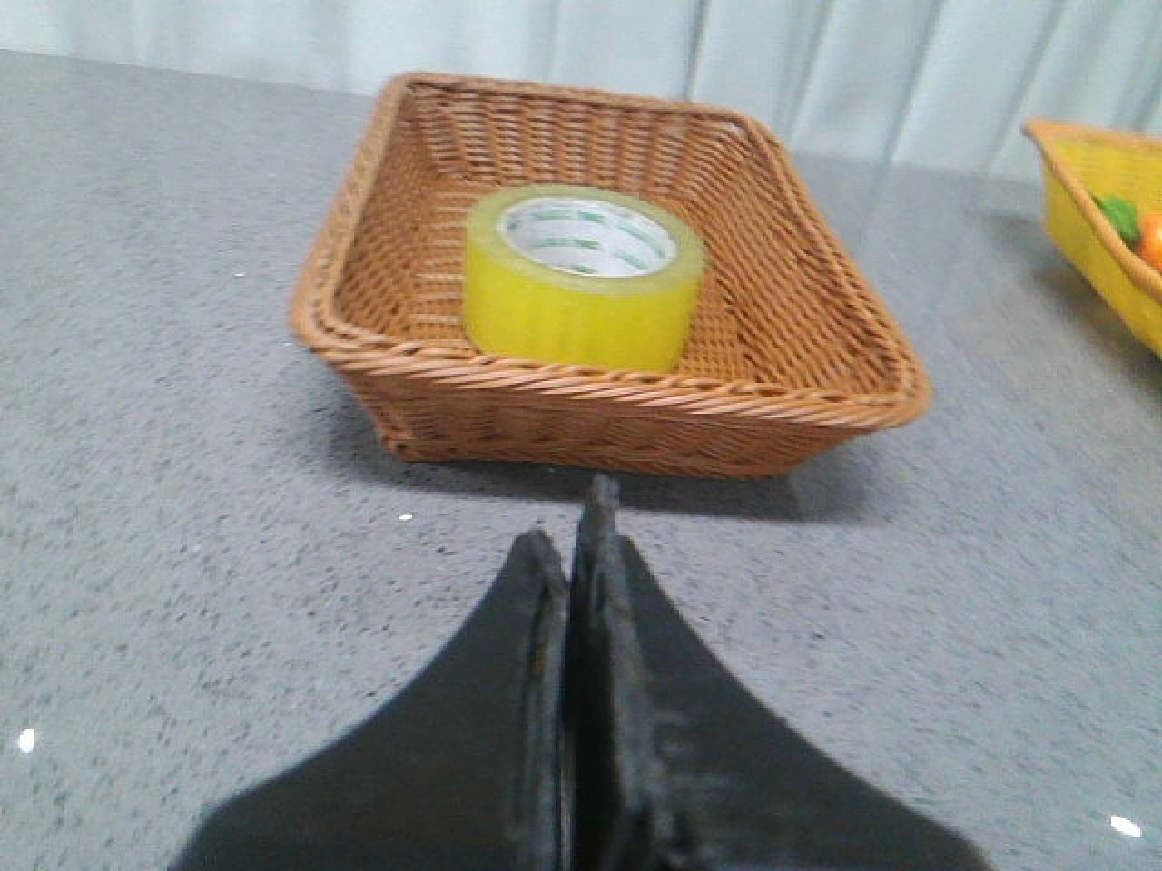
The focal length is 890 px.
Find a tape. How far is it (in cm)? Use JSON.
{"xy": [547, 291], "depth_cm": 36.9}
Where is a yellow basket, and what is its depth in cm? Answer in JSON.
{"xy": [1112, 267], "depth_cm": 54.3}
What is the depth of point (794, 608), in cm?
32.6
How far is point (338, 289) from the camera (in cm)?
34.2
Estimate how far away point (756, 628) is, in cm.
31.5
